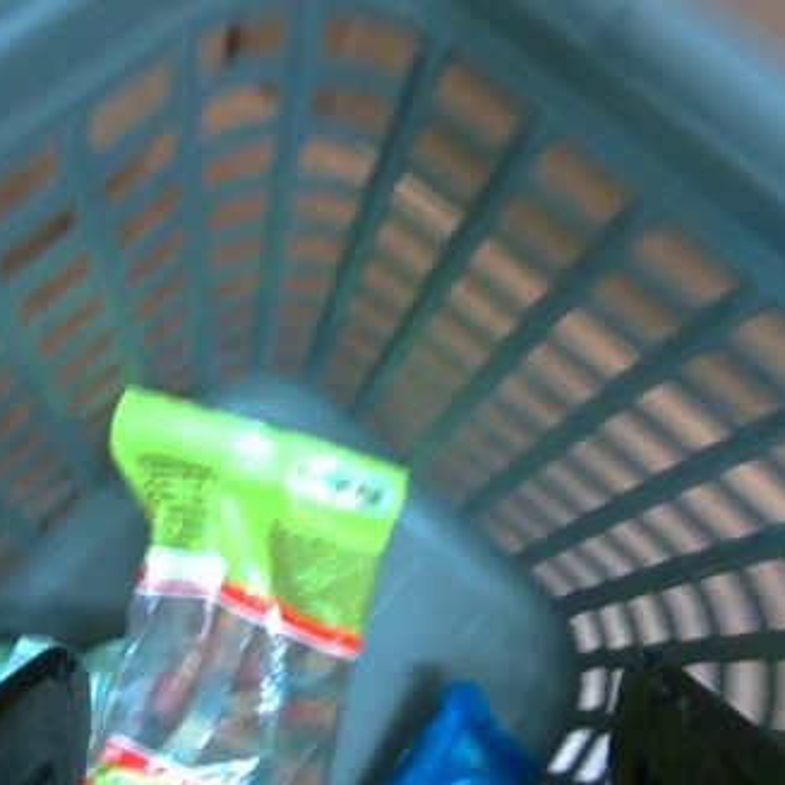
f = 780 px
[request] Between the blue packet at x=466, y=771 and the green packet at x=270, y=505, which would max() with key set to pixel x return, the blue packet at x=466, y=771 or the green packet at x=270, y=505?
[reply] the blue packet
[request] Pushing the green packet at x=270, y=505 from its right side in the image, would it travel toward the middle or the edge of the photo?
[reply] the edge
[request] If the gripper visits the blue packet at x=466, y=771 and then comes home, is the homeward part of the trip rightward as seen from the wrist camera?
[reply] no
